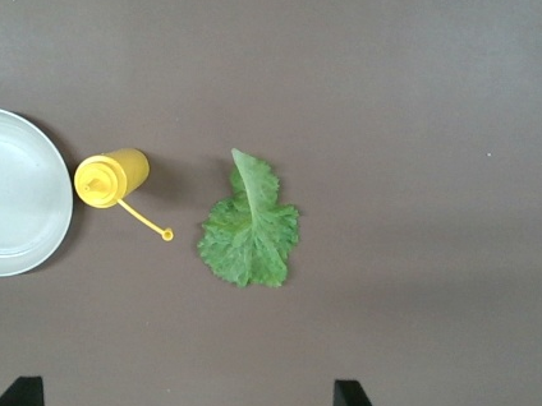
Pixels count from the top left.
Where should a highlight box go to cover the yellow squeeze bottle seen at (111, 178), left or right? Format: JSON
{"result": "left"}
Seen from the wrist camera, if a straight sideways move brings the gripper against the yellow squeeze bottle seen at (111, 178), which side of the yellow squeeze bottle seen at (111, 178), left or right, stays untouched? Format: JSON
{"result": "left"}
